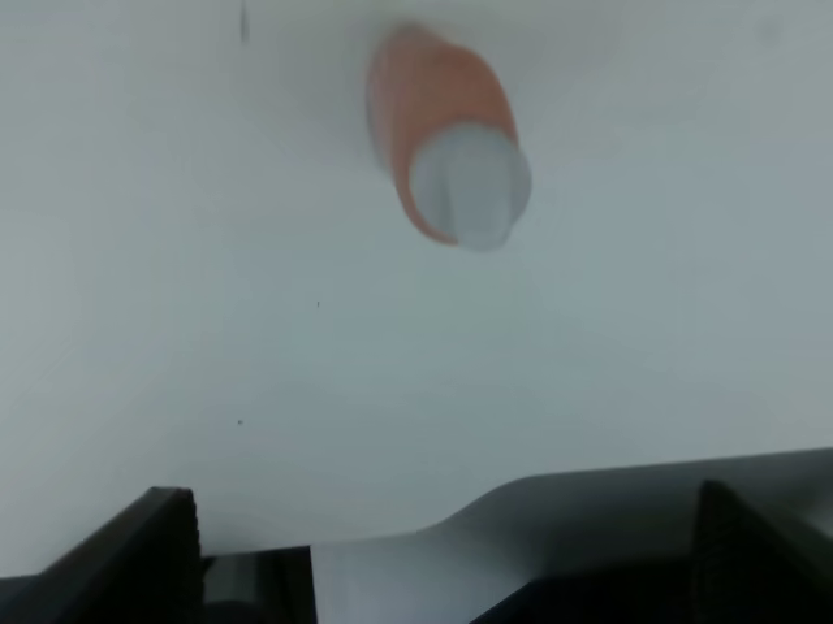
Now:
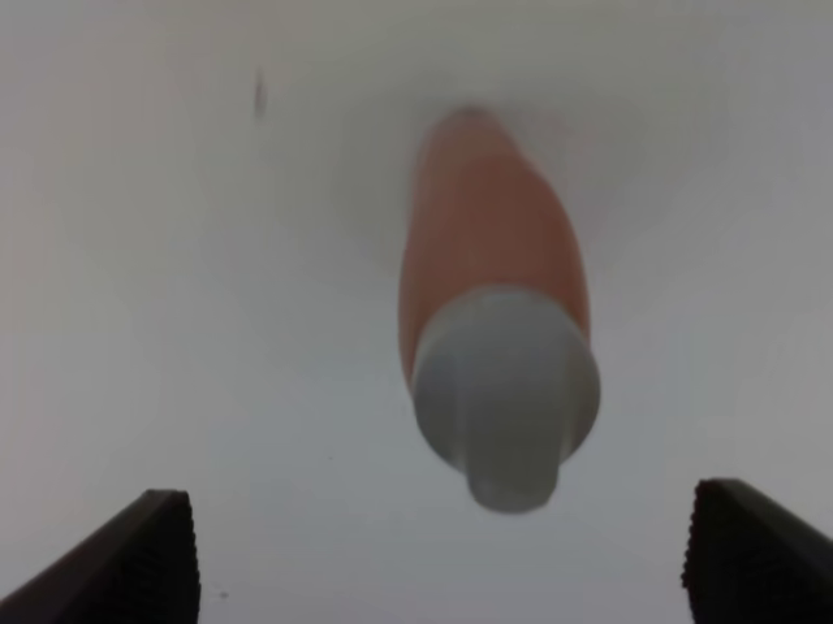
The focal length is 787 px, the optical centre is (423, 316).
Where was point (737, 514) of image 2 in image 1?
on the gripper
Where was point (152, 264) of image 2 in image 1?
[194, 157]
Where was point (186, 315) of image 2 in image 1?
[222, 198]
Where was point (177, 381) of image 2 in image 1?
[218, 252]
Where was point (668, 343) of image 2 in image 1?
[593, 200]
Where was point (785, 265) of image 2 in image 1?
[676, 133]
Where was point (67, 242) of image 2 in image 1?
[124, 142]
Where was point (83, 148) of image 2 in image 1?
[135, 65]
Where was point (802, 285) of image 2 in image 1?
[689, 147]
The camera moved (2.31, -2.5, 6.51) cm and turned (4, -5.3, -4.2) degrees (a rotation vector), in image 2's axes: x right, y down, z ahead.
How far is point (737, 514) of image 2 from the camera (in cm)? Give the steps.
Same point in image 1: it moves with the camera, so can't triangulate
Estimated depth ≈ 10.7 cm
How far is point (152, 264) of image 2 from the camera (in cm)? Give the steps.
Same point in image 1: (194, 157)
Lens distortion: small
With the camera's turn undone = (194, 157) rotated by (-4, 5.3, 4.2) degrees = (283, 203)
Shift in x = 283 - 152 = 131 px
Pixels from centre = 283 - 423 = -140 px
Depth = (focal length × move right - pixels from centre × move ahead) / shift = (787 × 2.31 - (-140) × 6.51) / 131 = (1817.97 - (-911.4)) / 131 = 2729.37 / 131 = 20.8 cm
